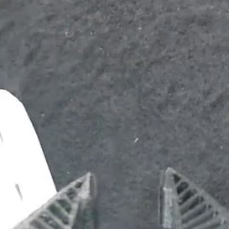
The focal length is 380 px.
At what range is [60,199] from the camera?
0.117 metres

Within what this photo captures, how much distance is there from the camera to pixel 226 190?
145mm

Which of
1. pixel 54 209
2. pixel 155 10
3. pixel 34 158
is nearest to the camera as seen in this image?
pixel 54 209

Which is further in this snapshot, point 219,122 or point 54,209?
point 219,122

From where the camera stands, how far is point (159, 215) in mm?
145

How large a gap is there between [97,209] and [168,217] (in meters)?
0.035

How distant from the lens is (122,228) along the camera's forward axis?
14.6cm

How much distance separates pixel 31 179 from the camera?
0.136 m

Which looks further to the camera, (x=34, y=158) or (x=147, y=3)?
(x=147, y=3)

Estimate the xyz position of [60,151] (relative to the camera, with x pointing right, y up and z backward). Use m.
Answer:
(-0.022, -0.015, -0.156)

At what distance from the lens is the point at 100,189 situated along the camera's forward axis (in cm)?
15.0

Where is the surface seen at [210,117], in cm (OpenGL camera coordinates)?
(3.9, -0.1, -15.3)

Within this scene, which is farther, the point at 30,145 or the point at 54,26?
the point at 54,26

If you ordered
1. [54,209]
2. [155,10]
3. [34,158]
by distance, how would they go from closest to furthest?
[54,209], [34,158], [155,10]

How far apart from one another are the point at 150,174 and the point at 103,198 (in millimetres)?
21

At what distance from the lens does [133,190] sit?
0.149m

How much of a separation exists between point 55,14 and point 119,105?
50 millimetres

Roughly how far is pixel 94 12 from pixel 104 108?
0.143ft

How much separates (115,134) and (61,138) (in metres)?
0.022

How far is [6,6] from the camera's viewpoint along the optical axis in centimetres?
17.4

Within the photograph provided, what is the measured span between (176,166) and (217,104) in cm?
3.1

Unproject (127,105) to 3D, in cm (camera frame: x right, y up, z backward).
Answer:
(0.5, 0.4, -15.8)

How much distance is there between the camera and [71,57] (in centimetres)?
16.5
